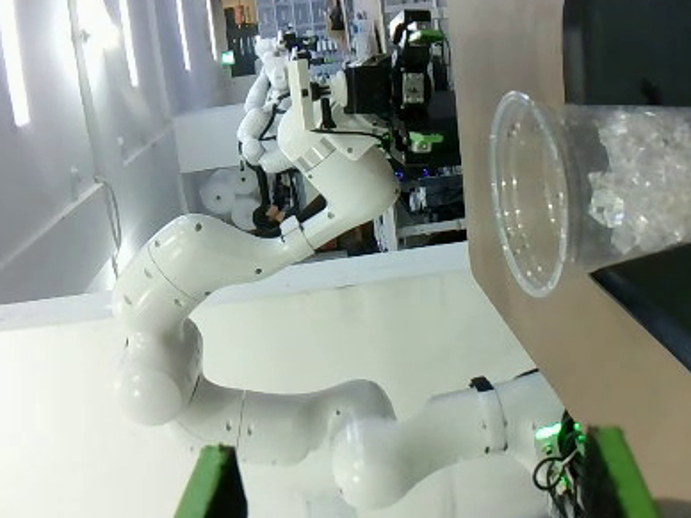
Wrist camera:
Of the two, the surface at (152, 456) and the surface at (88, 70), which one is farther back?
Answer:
surface at (88, 70)
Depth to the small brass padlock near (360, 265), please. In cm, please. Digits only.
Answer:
Can't see any small brass padlock.
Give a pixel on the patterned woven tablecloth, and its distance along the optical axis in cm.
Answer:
Not visible.
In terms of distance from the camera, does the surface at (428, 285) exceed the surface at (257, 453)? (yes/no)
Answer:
Yes.
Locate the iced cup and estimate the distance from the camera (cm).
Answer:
(649, 189), 25 cm
